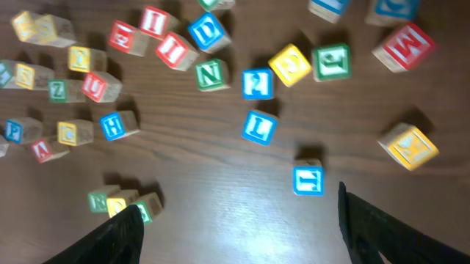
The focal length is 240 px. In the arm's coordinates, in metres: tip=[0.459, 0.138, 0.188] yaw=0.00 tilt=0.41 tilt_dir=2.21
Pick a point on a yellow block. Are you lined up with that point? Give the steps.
Yellow block: pixel (289, 64)
Going straight down, the gripper lands at: (274, 144)
Error right in the picture ≈ 0.016 m
Error up in the picture ≈ 0.085 m
Picture right, in the arm's axes = (cos(yaw), sin(yaw)) = (cos(0.00), sin(0.00)) = (1.000, 0.000)
Picture up, in the arm's axes = (-sin(yaw), cos(yaw)) = (0.000, 1.000)
Move = error right × picture right + error up × picture up = 0.016 × (1.000, 0.000) + 0.085 × (0.000, 1.000) = (0.016, 0.085) m
Goal = tip + move = (0.459, 0.138) + (0.016, 0.085) = (0.475, 0.223) m
Length of the move = √(0.016² + 0.085²) = 0.086 m
Lined up (within 0.02 m)? 0.086 ≥ 0.02, so no
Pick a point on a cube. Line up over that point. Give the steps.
Cube: pixel (408, 45)
Going straight down, the gripper lands at: (274, 144)
Error right in the picture ≈ 0.118 m
Error up in the picture ≈ 0.099 m
Picture right, in the arm's axes = (cos(yaw), sin(yaw)) = (cos(0.00), sin(0.00)) = (1.000, 0.000)
Picture up, in the arm's axes = (-sin(yaw), cos(yaw)) = (0.000, 1.000)
Move = error right × picture right + error up × picture up = 0.118 × (1.000, 0.000) + 0.099 × (0.000, 1.000) = (0.118, 0.099) m
Goal = tip + move = (0.459, 0.138) + (0.118, 0.099) = (0.577, 0.237) m
Length of the move = √(0.118² + 0.099²) = 0.154 m
Lined up before moving (within 0.02 m)? 0.154 ≥ 0.02, so no
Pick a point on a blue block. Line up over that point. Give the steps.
Blue block: pixel (257, 77)
Going straight down, the gripper lands at: (274, 144)
Error right in the picture ≈ -0.017 m
Error up in the picture ≈ 0.074 m
Picture right, in the arm's axes = (cos(yaw), sin(yaw)) = (cos(0.00), sin(0.00)) = (1.000, 0.000)
Picture up, in the arm's axes = (-sin(yaw), cos(yaw)) = (0.000, 1.000)
Move = error right × picture right + error up × picture up = -0.017 × (1.000, 0.000) + 0.074 × (0.000, 1.000) = (-0.017, 0.074) m
Goal = tip + move = (0.459, 0.138) + (-0.017, 0.074) = (0.442, 0.212) m
Length of the move = √((-0.017)² + 0.074²) = 0.076 m
Lined up before moving (within 0.02 m)? 0.076 ≥ 0.02, so no
